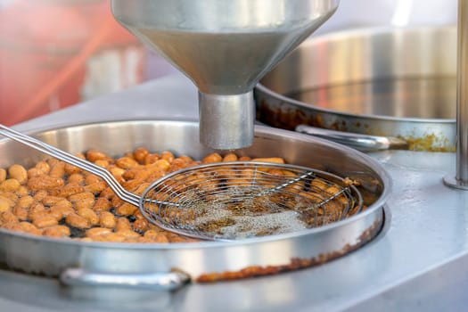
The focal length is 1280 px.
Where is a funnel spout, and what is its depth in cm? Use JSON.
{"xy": [226, 120], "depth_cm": 138.3}
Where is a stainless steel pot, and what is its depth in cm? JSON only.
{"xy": [369, 86], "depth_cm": 218.4}
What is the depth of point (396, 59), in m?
2.235
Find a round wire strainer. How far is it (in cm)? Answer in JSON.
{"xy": [247, 201], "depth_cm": 155.7}
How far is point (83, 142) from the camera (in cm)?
172.1
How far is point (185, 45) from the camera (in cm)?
131.5
